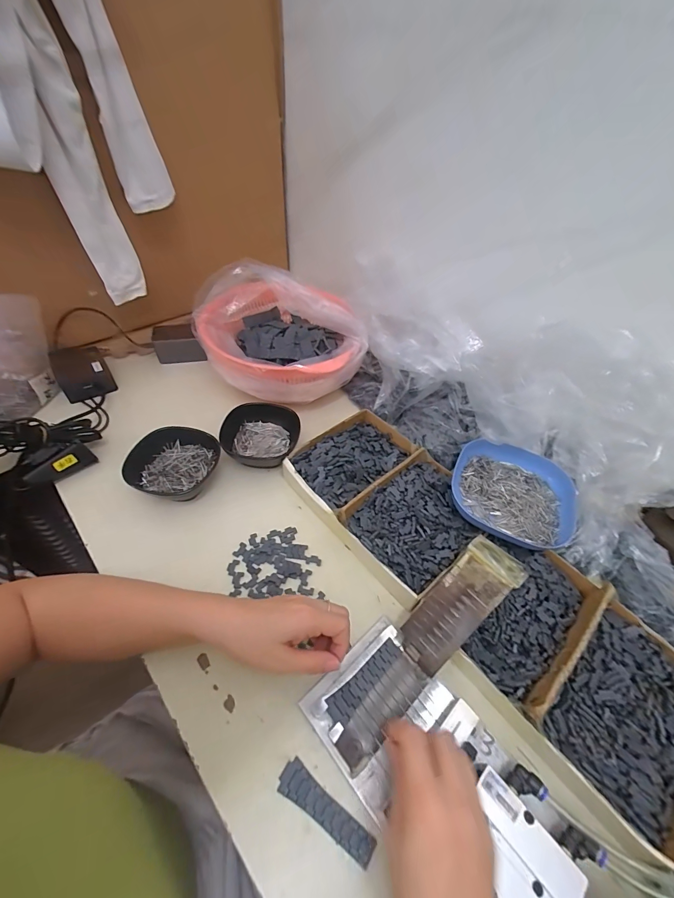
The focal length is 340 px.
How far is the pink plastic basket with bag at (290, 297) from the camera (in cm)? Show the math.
Opposite edges: (200, 298), (355, 374)
Actual size ~ 28.5 cm
Size in the image = sqrt((355 - 200)**2 + (374 - 298)**2) = 173 px
Distance from the camera = focal length * actual size / size in the image = 340 * 28.5 / 173 = 56.0 cm
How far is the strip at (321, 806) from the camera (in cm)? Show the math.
Opposite edges: (283, 770), (371, 859)
Actual size ~ 10.2 cm
Size in the image = sqrt((371 - 283)**2 + (859 - 770)**2) = 125 px
Distance from the camera = focal length * actual size / size in the image = 340 * 10.2 / 125 = 27.7 cm
